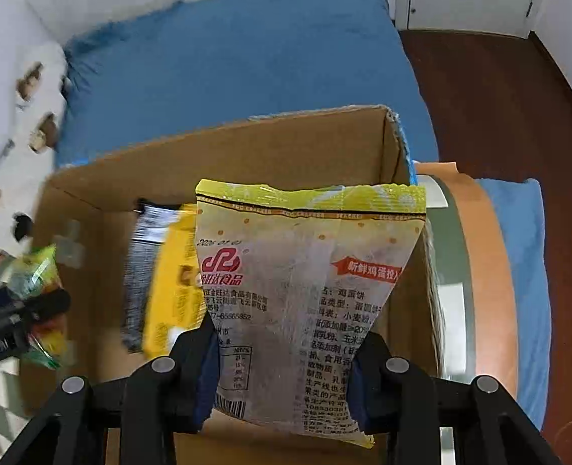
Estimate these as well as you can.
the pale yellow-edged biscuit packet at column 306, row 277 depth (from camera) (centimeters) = 8.6
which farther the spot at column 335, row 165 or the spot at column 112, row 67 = spot at column 112, row 67
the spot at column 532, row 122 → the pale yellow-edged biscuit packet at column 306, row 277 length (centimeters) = 157.7
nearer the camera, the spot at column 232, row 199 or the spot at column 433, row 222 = spot at column 232, row 199
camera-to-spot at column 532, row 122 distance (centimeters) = 104.1
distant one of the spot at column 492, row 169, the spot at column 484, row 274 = spot at column 492, row 169
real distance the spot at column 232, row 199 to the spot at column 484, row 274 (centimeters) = 23.6
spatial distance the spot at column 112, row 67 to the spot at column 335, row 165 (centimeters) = 116.9
